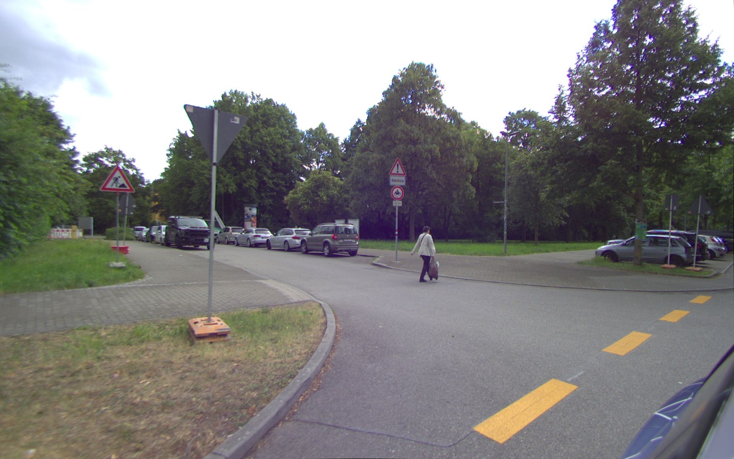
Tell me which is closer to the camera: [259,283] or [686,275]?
[259,283]

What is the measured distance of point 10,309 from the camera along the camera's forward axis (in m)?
5.82

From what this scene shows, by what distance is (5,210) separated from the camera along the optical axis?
971cm

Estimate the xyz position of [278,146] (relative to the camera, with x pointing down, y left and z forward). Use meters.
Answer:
(-10.03, 11.12, 50.41)

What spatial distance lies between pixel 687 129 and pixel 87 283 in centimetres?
1992

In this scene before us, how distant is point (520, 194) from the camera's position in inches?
1244

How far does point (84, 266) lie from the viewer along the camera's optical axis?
9898mm

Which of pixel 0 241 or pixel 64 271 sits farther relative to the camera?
pixel 0 241

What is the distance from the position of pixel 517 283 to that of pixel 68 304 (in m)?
10.6

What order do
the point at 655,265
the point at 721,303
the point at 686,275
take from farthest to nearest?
the point at 655,265, the point at 686,275, the point at 721,303

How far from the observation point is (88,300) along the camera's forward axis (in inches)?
258

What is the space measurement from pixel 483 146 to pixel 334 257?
2596 centimetres

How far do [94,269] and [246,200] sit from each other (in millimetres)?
38164

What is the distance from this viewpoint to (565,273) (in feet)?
43.4

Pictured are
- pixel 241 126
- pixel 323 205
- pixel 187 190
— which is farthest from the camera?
pixel 187 190

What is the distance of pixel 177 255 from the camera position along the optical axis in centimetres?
1643

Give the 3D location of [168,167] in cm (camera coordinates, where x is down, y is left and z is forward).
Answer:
(-904, 3176, 6204)

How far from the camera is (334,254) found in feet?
66.9

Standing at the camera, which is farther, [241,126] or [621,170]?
[621,170]

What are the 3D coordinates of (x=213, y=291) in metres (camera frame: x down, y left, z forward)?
(1.33, 3.10, 7.92)

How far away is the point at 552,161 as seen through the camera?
16.4 metres

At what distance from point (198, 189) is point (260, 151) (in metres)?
10.6

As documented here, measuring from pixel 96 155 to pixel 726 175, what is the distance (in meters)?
61.7
